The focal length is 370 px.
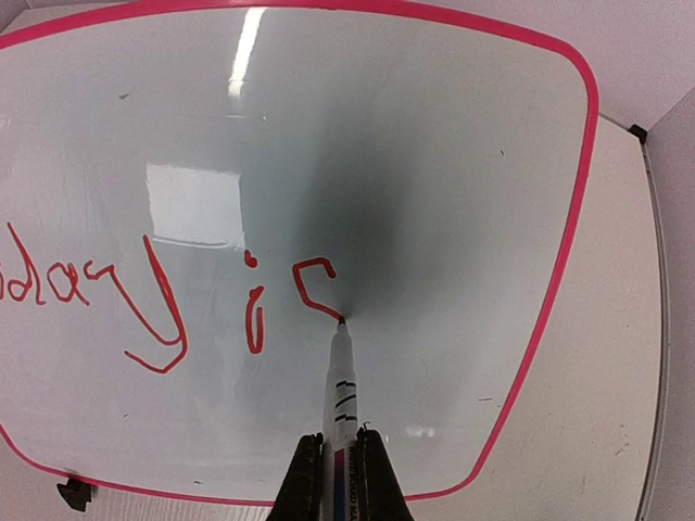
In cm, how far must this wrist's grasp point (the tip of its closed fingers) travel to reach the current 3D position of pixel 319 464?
1.6

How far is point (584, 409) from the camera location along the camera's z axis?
27.1 cm

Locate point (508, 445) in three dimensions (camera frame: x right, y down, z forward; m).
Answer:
(0.138, 0.153, 0.258)

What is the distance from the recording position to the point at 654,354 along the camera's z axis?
296 millimetres

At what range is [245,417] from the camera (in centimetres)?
17.8

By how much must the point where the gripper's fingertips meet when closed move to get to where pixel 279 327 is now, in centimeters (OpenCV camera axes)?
(-2.5, -2.3, 6.4)

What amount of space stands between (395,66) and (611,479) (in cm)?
38.9

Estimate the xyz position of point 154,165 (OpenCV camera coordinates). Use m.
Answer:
(-0.070, -0.035, 0.127)

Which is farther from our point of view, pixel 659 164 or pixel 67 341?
pixel 659 164

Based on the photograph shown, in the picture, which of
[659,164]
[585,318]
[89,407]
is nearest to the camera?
[89,407]

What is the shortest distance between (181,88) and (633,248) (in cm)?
45.5

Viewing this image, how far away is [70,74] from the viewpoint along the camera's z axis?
4.27 inches

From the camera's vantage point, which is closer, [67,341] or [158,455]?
[67,341]

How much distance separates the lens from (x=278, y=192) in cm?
13.5

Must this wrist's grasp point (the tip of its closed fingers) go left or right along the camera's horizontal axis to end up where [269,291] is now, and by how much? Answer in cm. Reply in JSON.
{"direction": "left", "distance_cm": 2.8}

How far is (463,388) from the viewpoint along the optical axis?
18.1 centimetres

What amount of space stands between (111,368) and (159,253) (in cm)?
7.6

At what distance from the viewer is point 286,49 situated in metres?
0.12

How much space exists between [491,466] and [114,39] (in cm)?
35.4

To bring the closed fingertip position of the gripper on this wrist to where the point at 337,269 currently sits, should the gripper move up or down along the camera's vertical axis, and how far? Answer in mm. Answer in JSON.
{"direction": "up", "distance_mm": 48}

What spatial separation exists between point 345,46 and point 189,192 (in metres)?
0.08

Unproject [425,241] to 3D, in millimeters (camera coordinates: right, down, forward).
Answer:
(34, -7, 147)

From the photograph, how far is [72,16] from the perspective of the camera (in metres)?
0.10

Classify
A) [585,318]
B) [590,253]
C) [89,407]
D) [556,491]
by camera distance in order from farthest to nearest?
[590,253] → [585,318] → [556,491] → [89,407]

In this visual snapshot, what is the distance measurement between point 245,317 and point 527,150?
136 millimetres

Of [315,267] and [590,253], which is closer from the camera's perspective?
[315,267]

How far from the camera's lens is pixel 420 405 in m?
0.18
